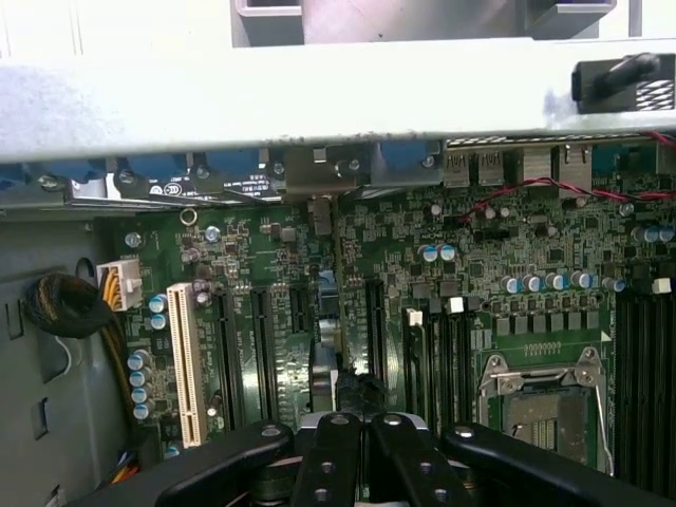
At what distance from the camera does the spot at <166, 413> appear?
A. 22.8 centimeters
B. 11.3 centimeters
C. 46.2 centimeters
A
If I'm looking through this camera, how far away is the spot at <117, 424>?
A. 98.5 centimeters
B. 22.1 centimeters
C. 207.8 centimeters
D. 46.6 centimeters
B
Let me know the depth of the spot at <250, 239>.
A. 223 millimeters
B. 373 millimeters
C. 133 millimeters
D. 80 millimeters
A
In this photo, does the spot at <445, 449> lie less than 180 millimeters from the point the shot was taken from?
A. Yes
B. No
A
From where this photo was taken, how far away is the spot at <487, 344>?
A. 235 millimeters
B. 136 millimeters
A
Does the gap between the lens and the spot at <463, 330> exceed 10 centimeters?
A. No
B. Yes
B
